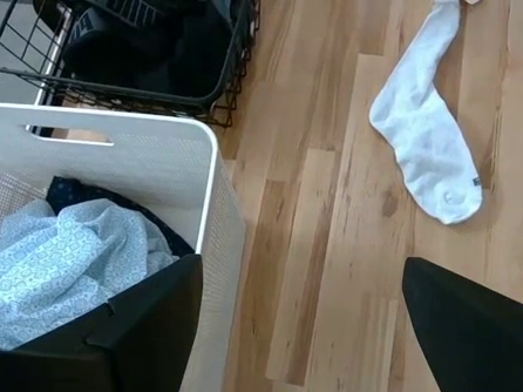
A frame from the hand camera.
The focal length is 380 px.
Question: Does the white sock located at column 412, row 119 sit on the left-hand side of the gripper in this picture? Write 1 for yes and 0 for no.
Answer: 0

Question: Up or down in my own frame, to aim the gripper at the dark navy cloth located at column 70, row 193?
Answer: Down

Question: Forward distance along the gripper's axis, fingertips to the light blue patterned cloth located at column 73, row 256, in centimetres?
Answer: Approx. 17.2 cm

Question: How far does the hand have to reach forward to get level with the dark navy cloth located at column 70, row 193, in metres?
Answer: Approx. 0.293 m

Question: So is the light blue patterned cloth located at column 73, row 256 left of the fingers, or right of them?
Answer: Left

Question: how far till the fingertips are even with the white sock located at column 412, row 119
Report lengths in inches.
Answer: Approx. 15.2 in

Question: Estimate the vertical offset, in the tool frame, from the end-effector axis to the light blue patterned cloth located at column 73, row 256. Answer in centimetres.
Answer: Down: 7.8 cm

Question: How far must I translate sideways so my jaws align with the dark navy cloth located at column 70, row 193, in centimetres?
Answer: Left: 22.5 cm

